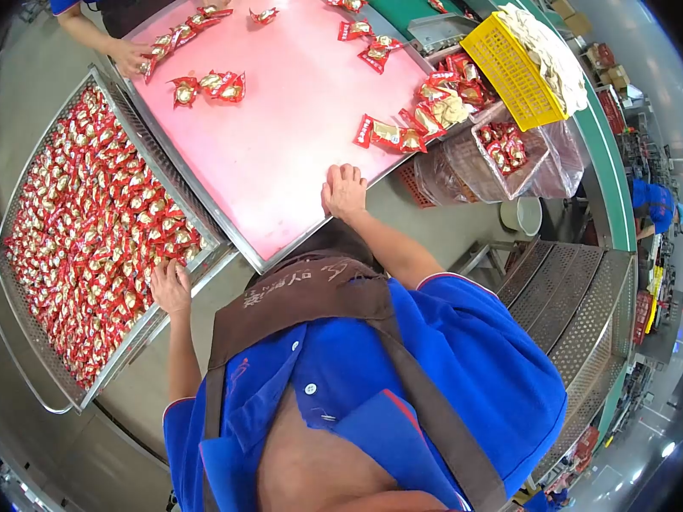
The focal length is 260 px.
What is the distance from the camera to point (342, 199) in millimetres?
604

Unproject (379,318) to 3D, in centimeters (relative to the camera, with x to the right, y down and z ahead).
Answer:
(3.2, 5.4, 21.9)

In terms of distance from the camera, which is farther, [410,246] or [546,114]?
[546,114]

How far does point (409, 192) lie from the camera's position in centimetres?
148.7

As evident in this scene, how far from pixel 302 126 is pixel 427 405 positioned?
0.683 m

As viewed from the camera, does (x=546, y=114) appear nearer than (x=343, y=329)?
No

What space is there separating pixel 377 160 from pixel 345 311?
556 mm

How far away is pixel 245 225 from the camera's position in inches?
25.10

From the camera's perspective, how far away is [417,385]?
0.532ft

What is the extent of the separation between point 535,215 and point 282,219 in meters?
1.935

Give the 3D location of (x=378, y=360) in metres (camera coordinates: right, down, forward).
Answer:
(0.028, 0.079, 0.186)

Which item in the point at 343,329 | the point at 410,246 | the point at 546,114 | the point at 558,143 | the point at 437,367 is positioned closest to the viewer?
the point at 437,367

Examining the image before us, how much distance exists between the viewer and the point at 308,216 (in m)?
0.667

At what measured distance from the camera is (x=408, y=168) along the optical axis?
1338 mm

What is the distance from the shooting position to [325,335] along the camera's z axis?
8.68 inches

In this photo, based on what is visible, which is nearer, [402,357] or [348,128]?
[402,357]

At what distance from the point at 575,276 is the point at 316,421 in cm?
120.1

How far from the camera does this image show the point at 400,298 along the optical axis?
0.244 metres

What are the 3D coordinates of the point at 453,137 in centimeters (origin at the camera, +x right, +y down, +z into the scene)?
(43.2, -45.4, 86.8)

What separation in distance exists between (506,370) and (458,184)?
105.7cm

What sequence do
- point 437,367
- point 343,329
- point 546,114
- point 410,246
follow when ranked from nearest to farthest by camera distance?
point 437,367 < point 343,329 < point 410,246 < point 546,114

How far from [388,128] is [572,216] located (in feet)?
8.237

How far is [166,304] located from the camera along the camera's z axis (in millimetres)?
498
